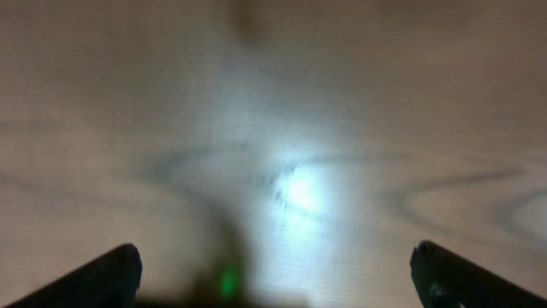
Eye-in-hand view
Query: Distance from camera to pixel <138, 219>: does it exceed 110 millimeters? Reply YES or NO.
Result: YES.
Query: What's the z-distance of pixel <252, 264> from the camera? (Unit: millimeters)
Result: 282 millimeters.
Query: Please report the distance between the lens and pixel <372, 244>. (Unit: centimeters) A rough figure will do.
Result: 27 centimeters.
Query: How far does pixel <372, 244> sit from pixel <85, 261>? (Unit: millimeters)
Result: 285 millimeters.
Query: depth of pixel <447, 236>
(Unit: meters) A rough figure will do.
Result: 0.26 meters.
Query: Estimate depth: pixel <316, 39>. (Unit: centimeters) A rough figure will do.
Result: 19 centimeters.
